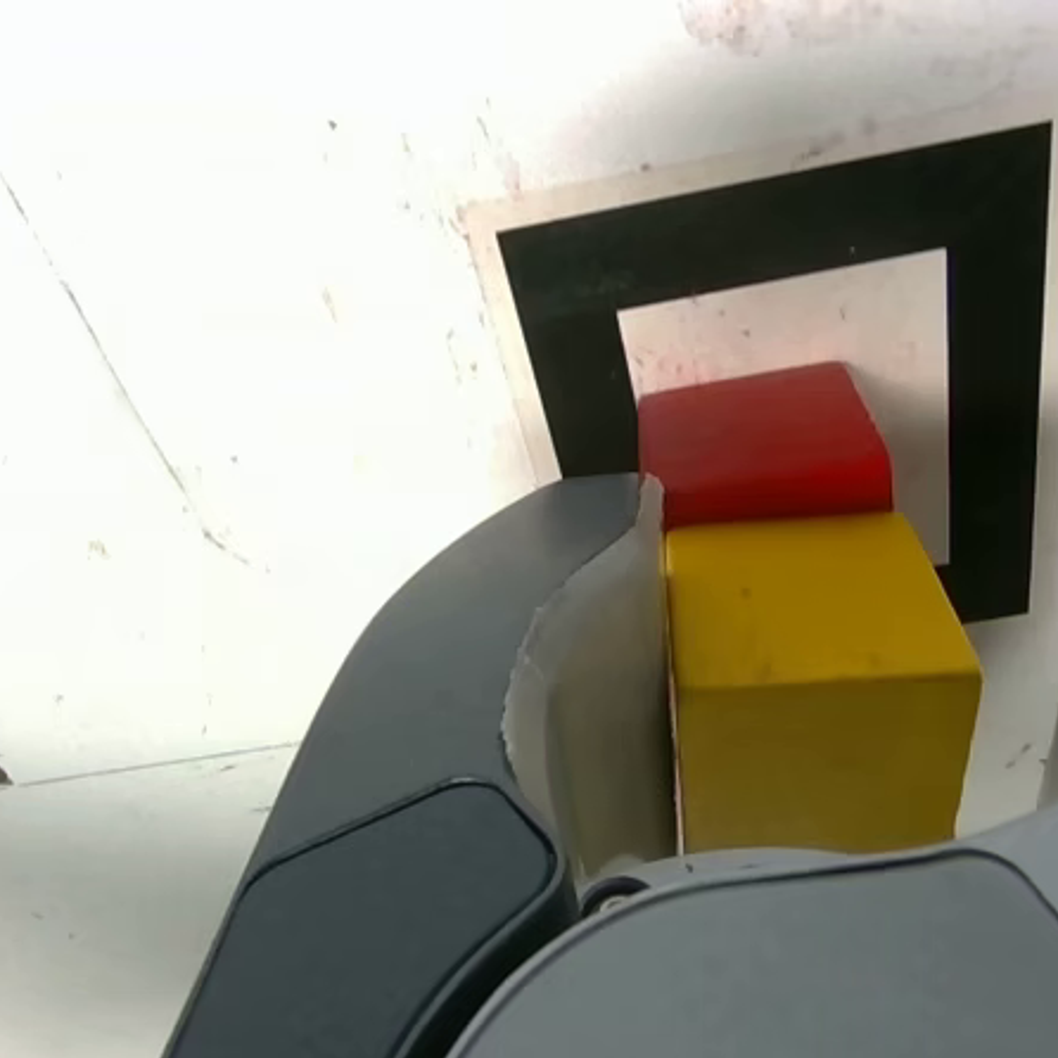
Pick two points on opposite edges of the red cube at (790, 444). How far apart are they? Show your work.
Actual span ≈ 4.1 cm
Endpoints: (641, 462), (881, 434)
Span in the image = √((881 - 641)² + (462 - 434)²) = 242 px
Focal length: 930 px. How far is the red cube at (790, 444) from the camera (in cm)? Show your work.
Distance from the camera = focal length · actual span / span in the image = 930 · 4.1 / 242 = 15.8 cm
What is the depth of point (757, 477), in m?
0.149
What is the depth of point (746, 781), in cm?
12.6
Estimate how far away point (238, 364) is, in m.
0.176
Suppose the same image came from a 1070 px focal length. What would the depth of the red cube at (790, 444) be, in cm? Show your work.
Distance from the camera = focal length · actual span / span in the image = 1070 · 4.1 / 242 = 18.1 cm
